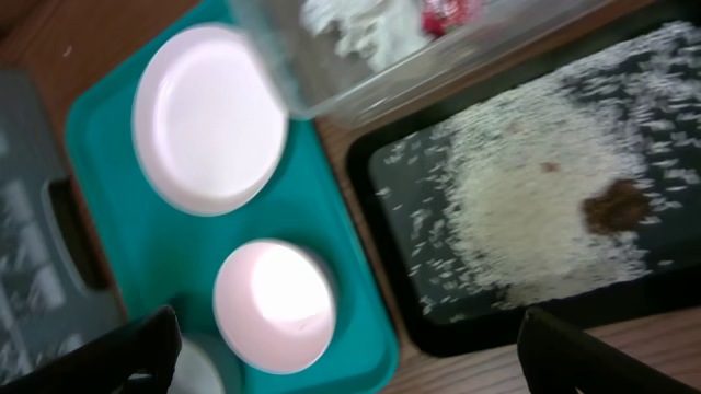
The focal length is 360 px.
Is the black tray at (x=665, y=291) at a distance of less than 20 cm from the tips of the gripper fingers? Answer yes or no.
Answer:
No
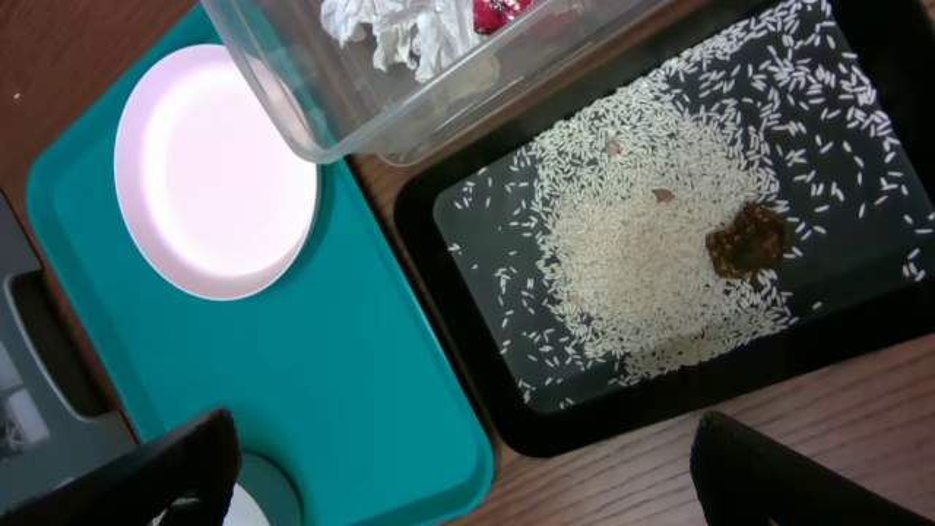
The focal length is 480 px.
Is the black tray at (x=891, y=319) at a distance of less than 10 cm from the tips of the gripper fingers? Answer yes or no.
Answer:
No
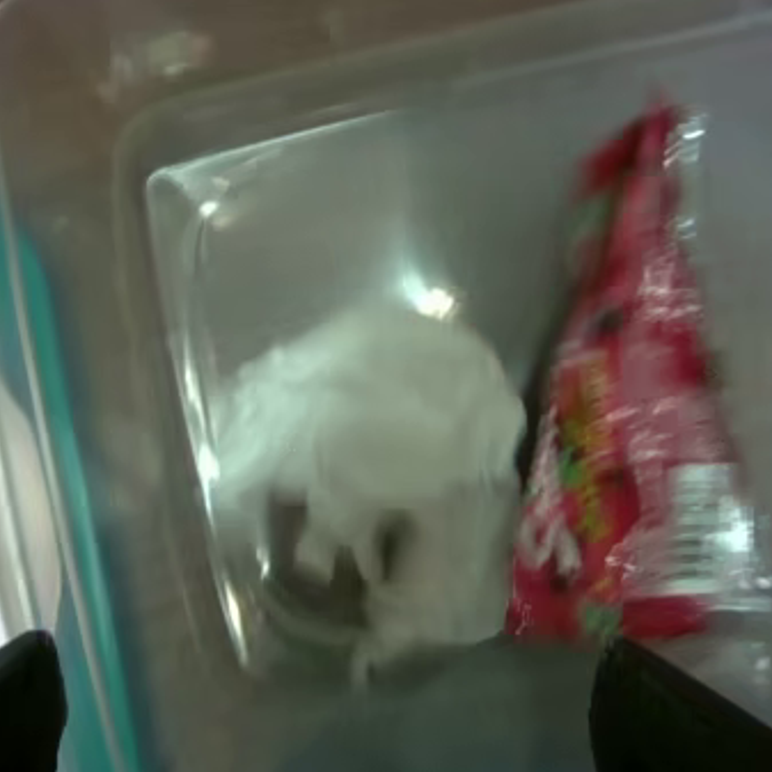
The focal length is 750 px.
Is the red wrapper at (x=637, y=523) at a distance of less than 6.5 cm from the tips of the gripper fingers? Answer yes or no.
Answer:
No
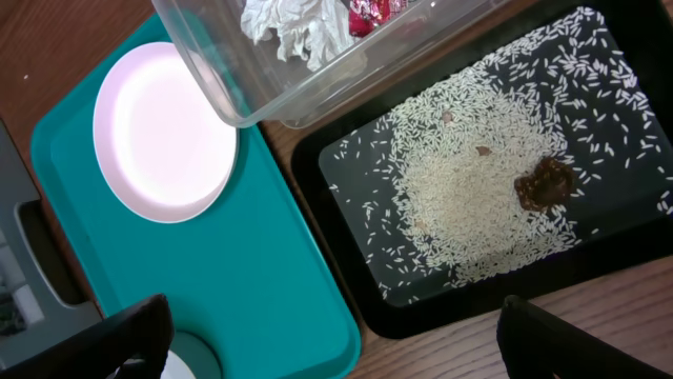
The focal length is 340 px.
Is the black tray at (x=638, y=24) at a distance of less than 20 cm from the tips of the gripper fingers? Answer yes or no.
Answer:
No
